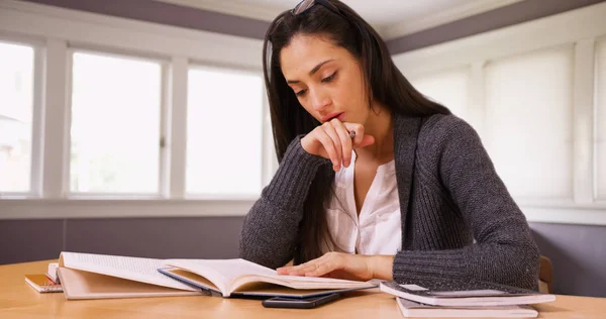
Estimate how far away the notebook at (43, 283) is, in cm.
98.6
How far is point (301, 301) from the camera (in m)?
0.778
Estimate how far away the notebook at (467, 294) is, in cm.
73.6
